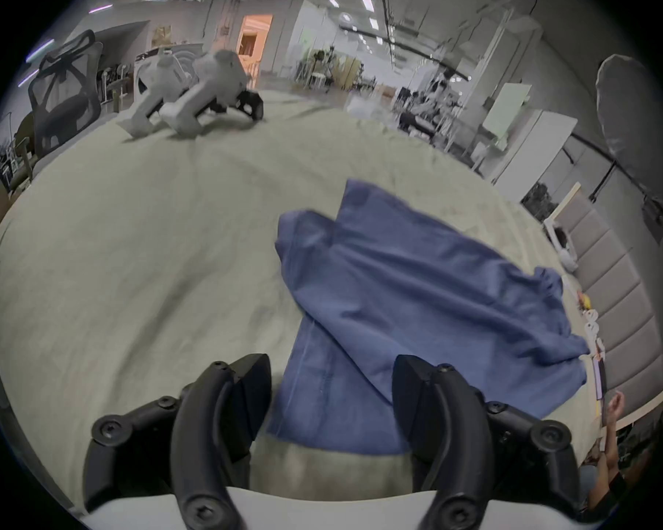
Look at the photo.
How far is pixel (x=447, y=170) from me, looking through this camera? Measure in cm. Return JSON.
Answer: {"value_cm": 52.5}
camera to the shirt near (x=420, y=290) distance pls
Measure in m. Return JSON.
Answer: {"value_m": 0.180}
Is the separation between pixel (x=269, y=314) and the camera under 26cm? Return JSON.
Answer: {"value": true}
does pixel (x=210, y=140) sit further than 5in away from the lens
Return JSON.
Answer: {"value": true}
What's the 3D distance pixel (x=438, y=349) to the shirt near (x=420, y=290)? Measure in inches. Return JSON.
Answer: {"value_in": 2.2}
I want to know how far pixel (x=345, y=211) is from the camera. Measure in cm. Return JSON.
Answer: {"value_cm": 22.6}
